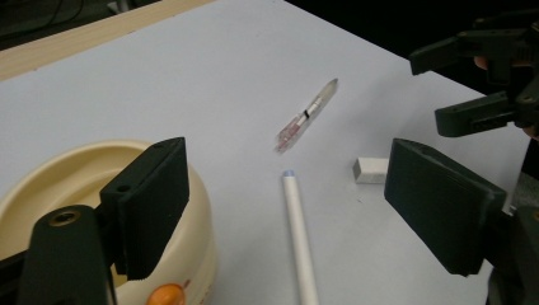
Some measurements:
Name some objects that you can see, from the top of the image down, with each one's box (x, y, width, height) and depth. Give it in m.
- clear pen: [276, 79, 62, 73]; 0.301 m
- white eraser: [353, 158, 36, 25]; 0.261 m
- white marker: [283, 170, 35, 135]; 0.216 m

